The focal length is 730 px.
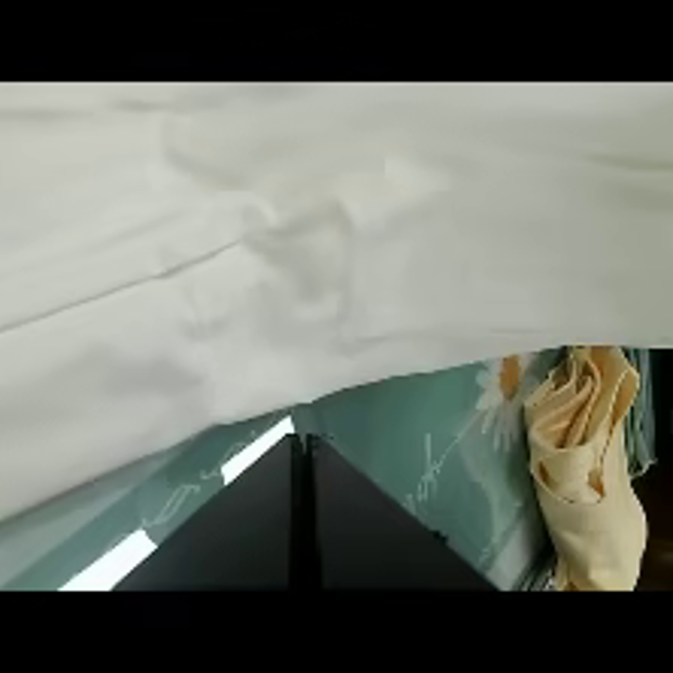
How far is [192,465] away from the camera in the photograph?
12.39 inches

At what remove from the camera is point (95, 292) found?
27.4 cm

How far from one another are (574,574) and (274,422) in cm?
39.4

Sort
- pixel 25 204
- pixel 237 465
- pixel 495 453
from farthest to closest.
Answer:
pixel 495 453 > pixel 237 465 > pixel 25 204

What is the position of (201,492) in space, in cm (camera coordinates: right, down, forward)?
(-6.0, 6.9, 31.9)

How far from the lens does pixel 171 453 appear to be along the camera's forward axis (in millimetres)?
305

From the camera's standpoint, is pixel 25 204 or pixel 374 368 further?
pixel 374 368

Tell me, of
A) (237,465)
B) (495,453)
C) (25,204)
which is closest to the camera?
(25,204)

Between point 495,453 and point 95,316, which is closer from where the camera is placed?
point 95,316

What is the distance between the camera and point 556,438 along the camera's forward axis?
0.59 metres

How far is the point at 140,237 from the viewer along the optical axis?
28.8 cm

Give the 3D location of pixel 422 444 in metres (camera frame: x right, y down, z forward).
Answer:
(0.056, 0.070, 0.475)

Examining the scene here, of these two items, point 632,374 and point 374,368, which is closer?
point 374,368

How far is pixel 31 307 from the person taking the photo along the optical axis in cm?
25.4

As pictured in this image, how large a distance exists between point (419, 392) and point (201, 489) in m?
0.19

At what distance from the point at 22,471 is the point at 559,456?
42.8cm

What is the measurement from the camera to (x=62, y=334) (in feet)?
0.86

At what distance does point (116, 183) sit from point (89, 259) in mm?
32

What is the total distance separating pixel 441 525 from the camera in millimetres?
500

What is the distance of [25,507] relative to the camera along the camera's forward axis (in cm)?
25.2

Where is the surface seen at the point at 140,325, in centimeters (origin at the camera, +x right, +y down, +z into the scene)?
(-7.8, -0.4, 28.7)
